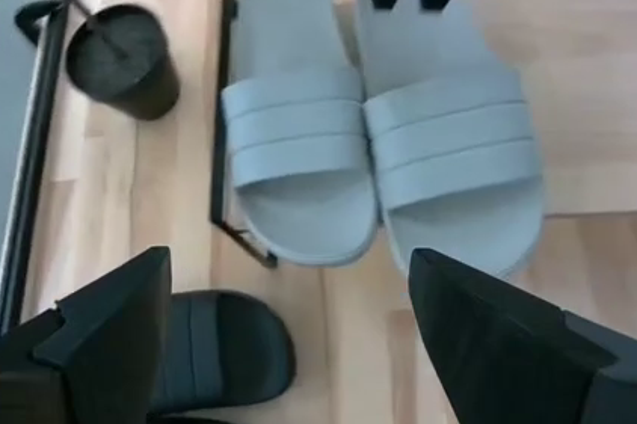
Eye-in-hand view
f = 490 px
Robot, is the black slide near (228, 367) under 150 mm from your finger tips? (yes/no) No
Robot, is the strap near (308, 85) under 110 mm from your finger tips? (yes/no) No
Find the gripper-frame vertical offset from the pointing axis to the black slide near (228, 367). Down: 250 mm
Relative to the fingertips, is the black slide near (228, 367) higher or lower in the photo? Lower
